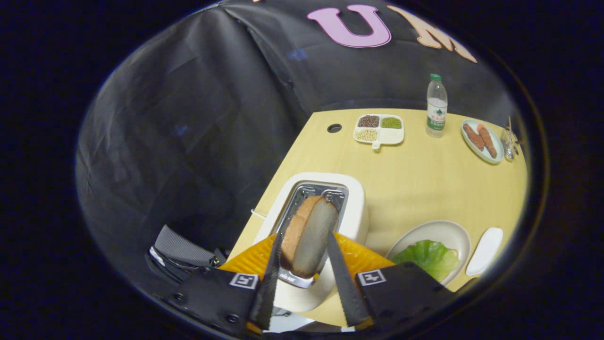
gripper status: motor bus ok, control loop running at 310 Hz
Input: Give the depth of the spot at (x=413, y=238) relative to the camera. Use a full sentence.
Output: The photo places the spot at (x=413, y=238) at a depth of 22.0 cm.
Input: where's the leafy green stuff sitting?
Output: The leafy green is on a round plate to the right of the toaster.
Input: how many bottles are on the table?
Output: just one
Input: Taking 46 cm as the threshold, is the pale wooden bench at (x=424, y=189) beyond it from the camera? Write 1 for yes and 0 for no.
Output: 0
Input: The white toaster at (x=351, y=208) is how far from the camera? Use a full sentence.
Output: The distance from the camera to the white toaster at (x=351, y=208) is 15.9 cm.
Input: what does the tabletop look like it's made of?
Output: pale wood or wood laminate
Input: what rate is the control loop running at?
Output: 310 Hz
